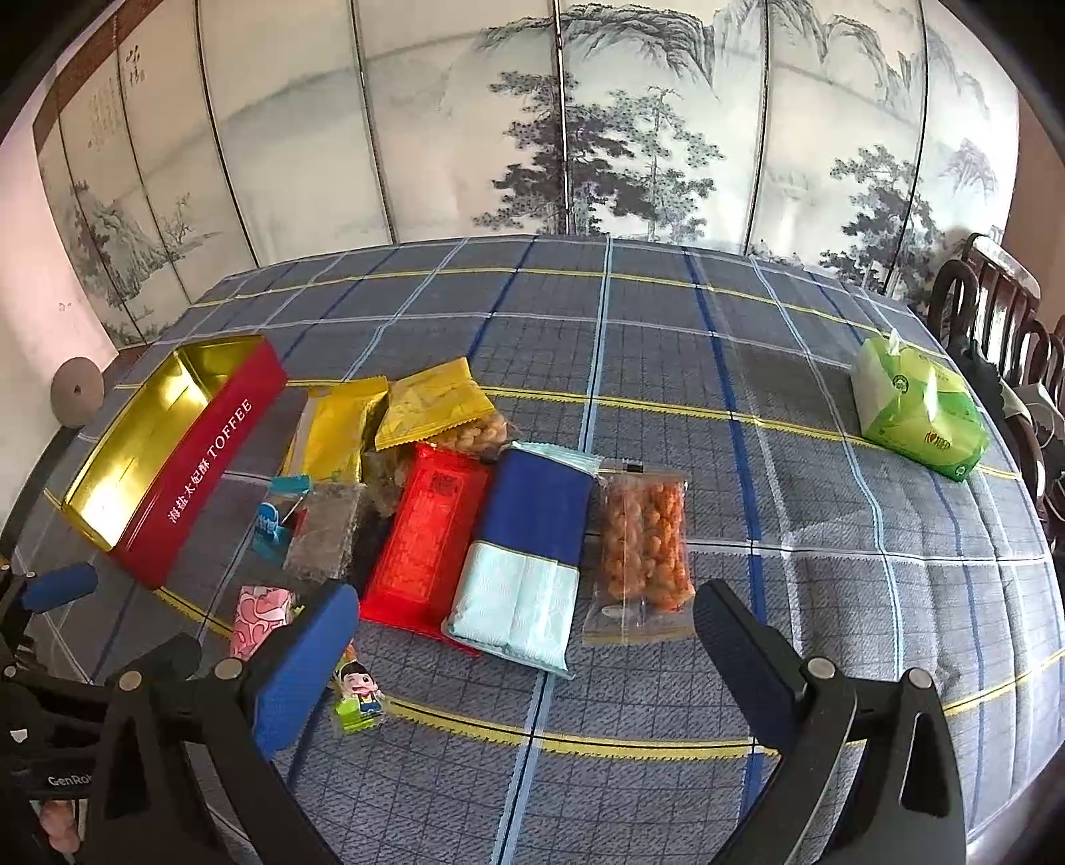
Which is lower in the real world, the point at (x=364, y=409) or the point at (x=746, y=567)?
the point at (x=746, y=567)
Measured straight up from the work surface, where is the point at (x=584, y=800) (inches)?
0in
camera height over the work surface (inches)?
8in
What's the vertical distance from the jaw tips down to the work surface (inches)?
3in
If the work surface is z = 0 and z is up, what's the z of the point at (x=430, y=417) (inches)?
1in
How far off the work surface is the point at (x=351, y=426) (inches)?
1in
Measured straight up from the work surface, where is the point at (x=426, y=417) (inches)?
1in
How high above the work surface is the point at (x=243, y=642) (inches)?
1in
